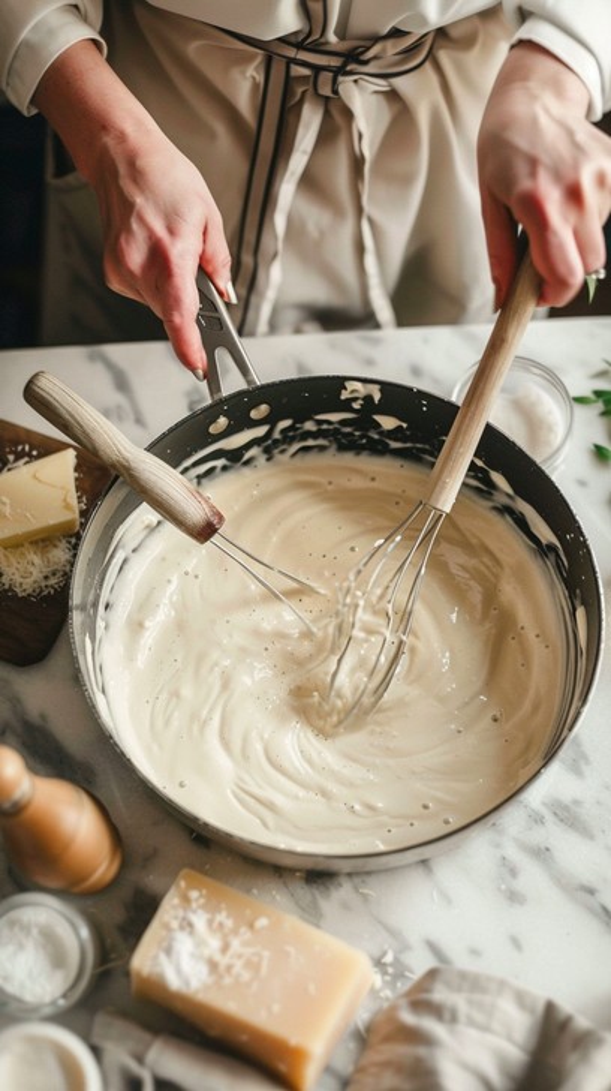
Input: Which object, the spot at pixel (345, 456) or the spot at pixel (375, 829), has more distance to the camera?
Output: The farther one is the spot at pixel (345, 456).
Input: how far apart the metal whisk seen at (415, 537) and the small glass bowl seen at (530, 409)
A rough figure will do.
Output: About 0.10 m apart.
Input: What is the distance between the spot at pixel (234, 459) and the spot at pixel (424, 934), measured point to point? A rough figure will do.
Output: Somewhere around 0.29 m.
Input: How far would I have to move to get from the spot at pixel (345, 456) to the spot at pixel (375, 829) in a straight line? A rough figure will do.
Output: Around 0.24 m, point to point.
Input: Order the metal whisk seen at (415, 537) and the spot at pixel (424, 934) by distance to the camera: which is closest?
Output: The spot at pixel (424, 934) sits closer.
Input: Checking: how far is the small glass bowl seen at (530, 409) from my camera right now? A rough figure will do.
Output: 1.01 m from the camera.
